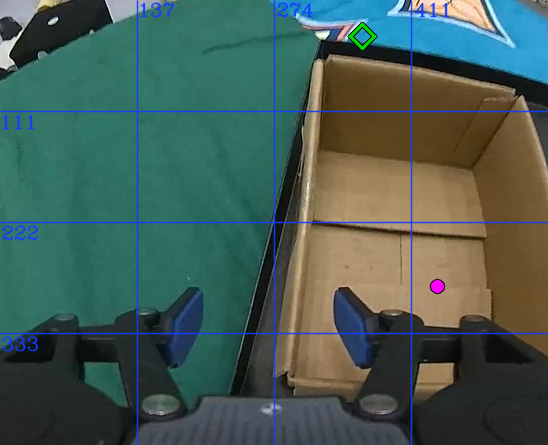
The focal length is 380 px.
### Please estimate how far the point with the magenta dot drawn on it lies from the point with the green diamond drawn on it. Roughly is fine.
about 31cm

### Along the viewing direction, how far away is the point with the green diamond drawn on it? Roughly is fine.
about 41cm

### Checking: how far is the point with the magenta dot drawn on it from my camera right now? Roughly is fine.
about 25cm

